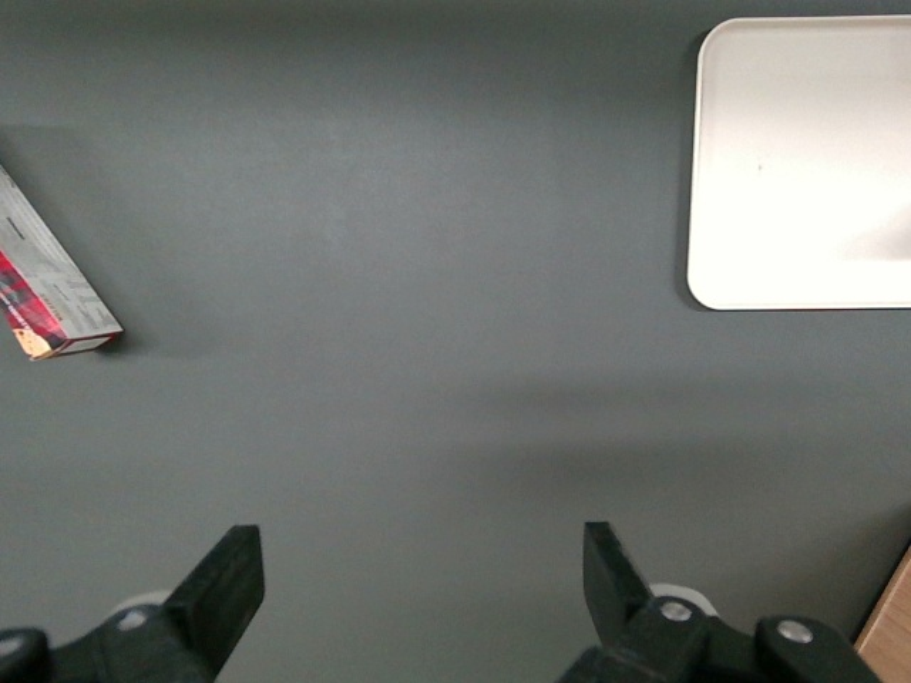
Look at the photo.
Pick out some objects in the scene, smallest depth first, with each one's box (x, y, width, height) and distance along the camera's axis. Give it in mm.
- red cardboard box: [0, 168, 122, 192]; 476 mm
- white plastic tray: [688, 16, 223, 293]; 526 mm

